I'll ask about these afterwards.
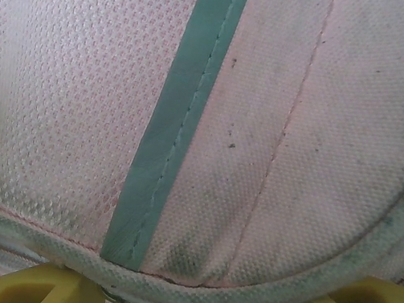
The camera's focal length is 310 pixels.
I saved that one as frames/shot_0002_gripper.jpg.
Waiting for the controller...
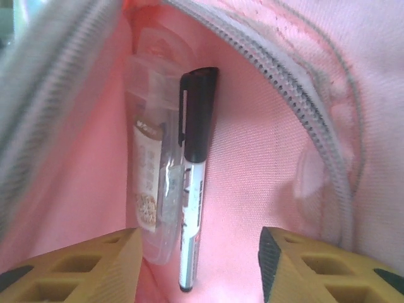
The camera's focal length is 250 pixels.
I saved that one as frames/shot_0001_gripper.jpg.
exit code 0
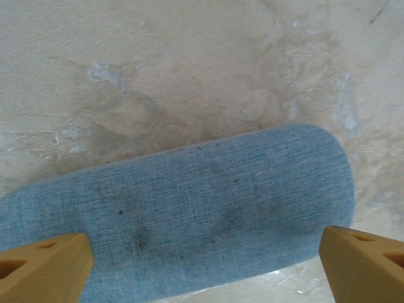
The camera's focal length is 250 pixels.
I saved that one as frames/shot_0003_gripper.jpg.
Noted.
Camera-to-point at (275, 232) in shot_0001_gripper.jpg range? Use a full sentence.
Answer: In camera coordinates, the point at (275, 232) in shot_0001_gripper.jpg has a depth of 86 mm.
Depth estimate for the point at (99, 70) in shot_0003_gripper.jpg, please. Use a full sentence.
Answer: The point at (99, 70) in shot_0003_gripper.jpg has a depth from the camera of 112 mm.
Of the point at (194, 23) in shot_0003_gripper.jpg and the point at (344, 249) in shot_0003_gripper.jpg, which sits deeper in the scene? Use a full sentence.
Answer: As for the point at (194, 23) in shot_0003_gripper.jpg and the point at (344, 249) in shot_0003_gripper.jpg, the farther away is the point at (194, 23) in shot_0003_gripper.jpg.
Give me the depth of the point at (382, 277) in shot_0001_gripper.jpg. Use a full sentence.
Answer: The camera is separated from the point at (382, 277) in shot_0001_gripper.jpg by 60 mm.
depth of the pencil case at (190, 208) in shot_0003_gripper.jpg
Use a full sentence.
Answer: The pencil case at (190, 208) in shot_0003_gripper.jpg is at a depth of 98 mm.
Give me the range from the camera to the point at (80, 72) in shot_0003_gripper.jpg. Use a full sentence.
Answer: In camera coordinates, the point at (80, 72) in shot_0003_gripper.jpg has a depth of 111 mm.
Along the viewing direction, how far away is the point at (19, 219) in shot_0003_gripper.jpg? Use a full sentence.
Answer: The camera sees the point at (19, 219) in shot_0003_gripper.jpg at a depth of 97 mm.
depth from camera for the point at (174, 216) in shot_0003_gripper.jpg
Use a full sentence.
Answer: The estimated depth of the point at (174, 216) in shot_0003_gripper.jpg from the camera is 98 mm.
